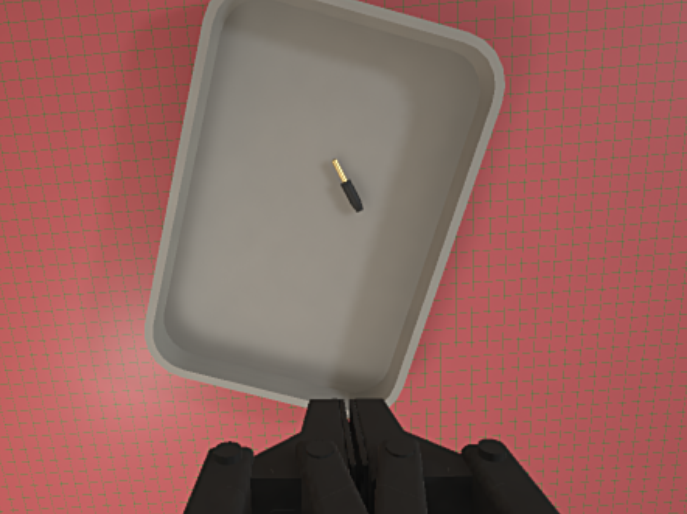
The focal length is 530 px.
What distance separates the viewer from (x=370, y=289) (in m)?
0.418

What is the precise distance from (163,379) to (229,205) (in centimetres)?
15.7

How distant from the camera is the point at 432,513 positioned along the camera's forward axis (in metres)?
0.086

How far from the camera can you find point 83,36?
1.208ft

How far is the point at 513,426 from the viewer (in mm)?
455

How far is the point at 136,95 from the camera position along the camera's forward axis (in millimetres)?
379

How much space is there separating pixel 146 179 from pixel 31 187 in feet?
0.290

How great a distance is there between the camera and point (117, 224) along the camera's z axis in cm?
39.7

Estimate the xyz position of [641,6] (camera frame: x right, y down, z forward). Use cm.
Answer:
(19.9, -16.8, 39.0)

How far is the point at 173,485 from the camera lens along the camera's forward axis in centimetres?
44.9

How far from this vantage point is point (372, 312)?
422 millimetres

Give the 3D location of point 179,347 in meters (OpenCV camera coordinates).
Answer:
(-0.134, 0.073, 0.419)
